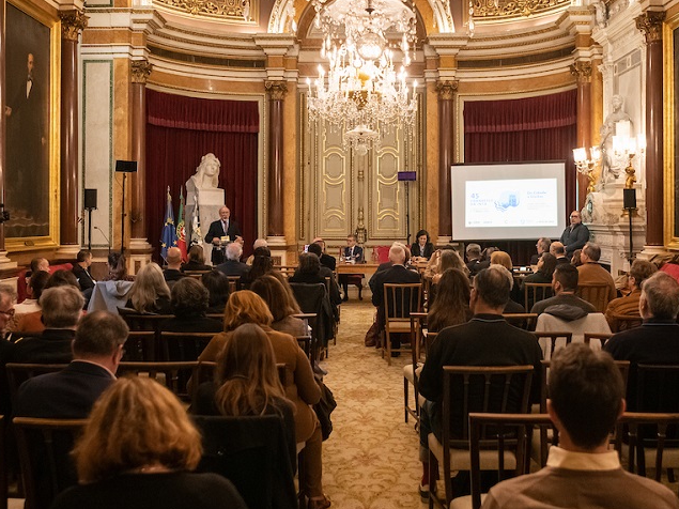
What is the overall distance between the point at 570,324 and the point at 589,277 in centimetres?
251

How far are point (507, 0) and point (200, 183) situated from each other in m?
6.22

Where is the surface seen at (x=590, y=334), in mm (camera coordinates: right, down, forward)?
(1318, 418, 4209)

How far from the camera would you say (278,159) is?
14.4 meters

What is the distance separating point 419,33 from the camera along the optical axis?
14.8 m

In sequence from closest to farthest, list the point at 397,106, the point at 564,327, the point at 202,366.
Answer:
the point at 202,366 → the point at 564,327 → the point at 397,106

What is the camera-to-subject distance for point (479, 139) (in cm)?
1466

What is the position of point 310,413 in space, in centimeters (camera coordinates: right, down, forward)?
(-13, 73, 367)

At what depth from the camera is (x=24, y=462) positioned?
2.37 metres

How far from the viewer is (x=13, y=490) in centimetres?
369

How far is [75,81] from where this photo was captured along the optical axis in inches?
375

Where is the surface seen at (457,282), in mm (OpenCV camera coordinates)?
(724, 175, 4963)

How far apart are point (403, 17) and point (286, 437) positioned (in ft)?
28.1

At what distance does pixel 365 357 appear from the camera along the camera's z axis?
830 cm

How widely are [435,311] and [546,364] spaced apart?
5.19ft

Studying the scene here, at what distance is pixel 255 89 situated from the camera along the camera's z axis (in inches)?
572

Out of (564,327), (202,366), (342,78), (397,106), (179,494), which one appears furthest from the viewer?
(397,106)

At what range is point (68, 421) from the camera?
7.45 ft

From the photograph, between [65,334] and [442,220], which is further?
[442,220]

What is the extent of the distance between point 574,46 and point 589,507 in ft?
41.6

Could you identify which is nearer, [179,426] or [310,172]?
[179,426]

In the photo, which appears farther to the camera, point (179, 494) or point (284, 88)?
point (284, 88)

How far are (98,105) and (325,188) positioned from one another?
4495 millimetres
